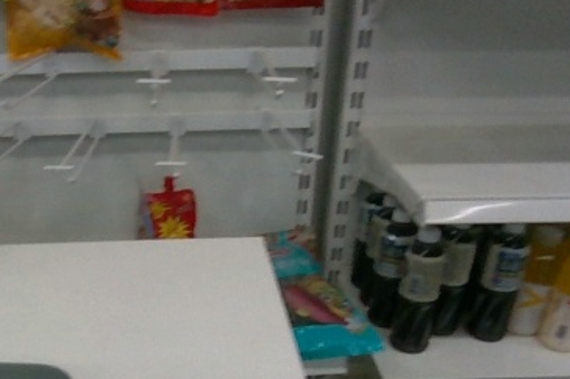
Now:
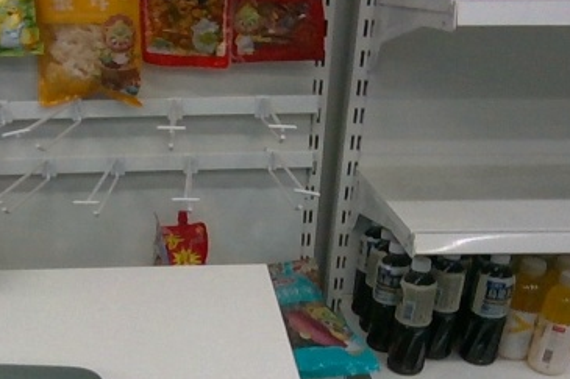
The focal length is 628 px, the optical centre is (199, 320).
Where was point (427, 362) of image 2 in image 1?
[432, 339]
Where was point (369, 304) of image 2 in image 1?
[370, 277]
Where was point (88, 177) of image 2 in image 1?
[64, 139]
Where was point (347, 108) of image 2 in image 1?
[348, 62]
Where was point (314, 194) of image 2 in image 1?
[313, 157]
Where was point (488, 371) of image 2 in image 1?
[496, 348]
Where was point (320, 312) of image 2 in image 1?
[319, 286]
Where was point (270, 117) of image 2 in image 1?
[265, 71]
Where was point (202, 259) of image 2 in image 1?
[190, 229]
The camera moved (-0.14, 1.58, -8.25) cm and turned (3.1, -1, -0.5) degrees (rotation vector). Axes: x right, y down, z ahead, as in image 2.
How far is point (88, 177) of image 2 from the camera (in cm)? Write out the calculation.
In image 1: (64, 139)
Lens distortion: small
With the camera's turn undone = (64, 139) rotated by (-3.1, 1, 0.5) degrees = (79, 175)
Disparity in x = 79 − 88 = -9 px, too small to triangulate
Depth ≈ 115.2 cm
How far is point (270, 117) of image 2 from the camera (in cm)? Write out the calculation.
In image 1: (265, 71)
Lens distortion: small
With the camera's turn undone = (265, 71) rotated by (-3.1, 1, 0.5) degrees = (277, 110)
Disparity in x = 277 − 270 = 7 px, too small to triangulate
Depth ≈ 110.3 cm
